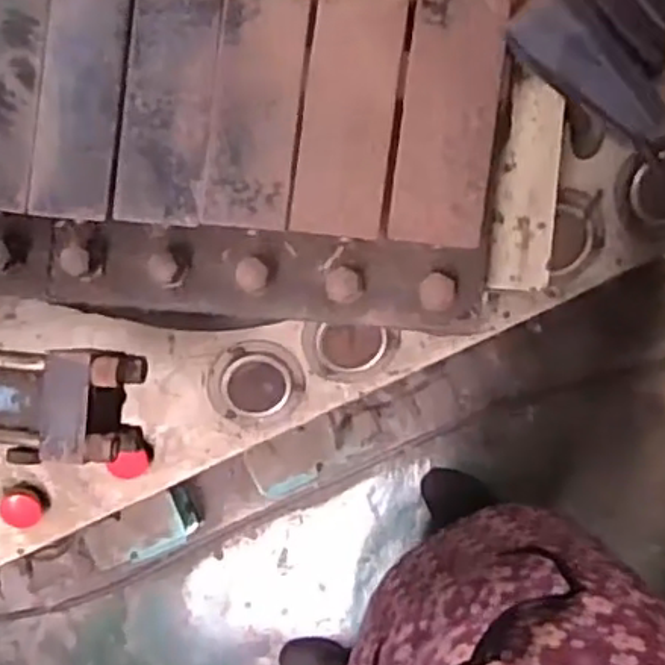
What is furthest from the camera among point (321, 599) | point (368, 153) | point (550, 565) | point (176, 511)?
point (321, 599)

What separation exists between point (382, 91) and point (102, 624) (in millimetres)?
1386

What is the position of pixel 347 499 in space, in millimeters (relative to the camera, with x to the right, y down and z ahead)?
(25, 299, 1511)

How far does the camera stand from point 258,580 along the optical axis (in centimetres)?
154.7

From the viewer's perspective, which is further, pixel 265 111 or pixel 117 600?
pixel 117 600

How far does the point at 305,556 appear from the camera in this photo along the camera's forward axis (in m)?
1.547

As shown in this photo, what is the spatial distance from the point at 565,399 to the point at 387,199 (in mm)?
1133

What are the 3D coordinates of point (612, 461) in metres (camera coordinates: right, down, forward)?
(0.478, 0.223, 1.492)

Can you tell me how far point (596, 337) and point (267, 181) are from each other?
1.123 metres

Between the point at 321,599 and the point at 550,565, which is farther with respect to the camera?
the point at 321,599

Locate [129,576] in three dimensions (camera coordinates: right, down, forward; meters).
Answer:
(-0.373, 0.448, 1.509)

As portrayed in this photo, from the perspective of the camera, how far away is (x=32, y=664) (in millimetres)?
1594

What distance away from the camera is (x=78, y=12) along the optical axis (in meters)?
0.457

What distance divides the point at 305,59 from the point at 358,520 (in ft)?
3.846

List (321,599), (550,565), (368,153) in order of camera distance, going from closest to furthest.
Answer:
1. (368,153)
2. (550,565)
3. (321,599)

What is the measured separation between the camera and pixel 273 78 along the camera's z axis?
446 millimetres

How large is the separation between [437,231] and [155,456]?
0.470 meters

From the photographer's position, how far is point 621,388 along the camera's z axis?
4.799 feet

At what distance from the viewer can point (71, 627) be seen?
61.63 inches

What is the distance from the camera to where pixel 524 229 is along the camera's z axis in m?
0.546

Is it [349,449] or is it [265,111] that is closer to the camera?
[265,111]

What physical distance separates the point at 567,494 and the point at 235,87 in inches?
48.82

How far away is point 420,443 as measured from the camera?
150.1cm
